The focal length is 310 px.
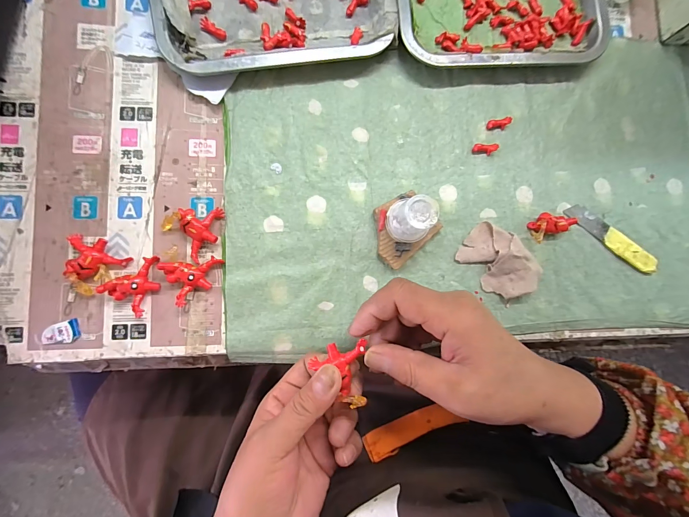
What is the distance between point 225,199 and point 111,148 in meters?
0.107

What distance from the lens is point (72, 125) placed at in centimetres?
27.2

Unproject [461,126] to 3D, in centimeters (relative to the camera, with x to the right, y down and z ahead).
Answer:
(11.5, -12.9, 30.8)

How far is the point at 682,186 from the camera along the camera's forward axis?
32.0 centimetres

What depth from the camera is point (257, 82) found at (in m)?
0.291

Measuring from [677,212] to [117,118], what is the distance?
0.541m

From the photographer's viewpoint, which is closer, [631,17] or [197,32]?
[197,32]

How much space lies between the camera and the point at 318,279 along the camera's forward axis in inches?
11.10

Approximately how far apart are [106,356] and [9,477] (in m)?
1.103

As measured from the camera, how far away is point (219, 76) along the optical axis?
28.6 cm

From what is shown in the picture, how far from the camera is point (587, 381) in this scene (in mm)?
217

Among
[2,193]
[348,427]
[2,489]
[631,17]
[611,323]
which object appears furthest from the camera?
[2,489]

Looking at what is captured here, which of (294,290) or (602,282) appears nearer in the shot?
(294,290)

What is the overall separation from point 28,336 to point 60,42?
0.835 ft

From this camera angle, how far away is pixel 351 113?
0.977ft

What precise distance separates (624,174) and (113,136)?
0.487 meters

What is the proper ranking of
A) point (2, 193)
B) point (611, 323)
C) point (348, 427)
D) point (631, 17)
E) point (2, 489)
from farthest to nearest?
point (2, 489)
point (631, 17)
point (611, 323)
point (2, 193)
point (348, 427)

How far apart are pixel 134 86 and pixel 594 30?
44.3 cm

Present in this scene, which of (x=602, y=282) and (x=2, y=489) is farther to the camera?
(x=2, y=489)

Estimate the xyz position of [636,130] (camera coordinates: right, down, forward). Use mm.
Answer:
(299, -131, 322)

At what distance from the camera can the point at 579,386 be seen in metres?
0.210

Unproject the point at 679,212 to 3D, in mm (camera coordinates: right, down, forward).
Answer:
(337, -47, 316)

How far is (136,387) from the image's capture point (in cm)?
40.9
